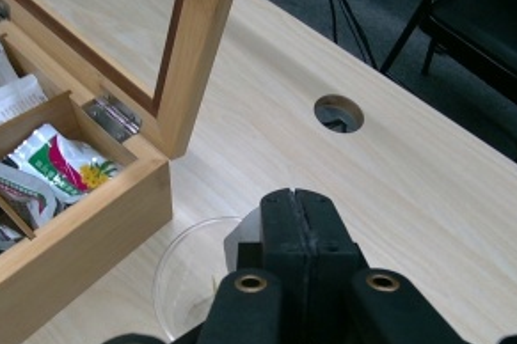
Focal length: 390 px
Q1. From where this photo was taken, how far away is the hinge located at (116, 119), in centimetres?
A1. Somewhere near 23.4 centimetres.

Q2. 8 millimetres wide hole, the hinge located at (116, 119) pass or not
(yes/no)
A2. no

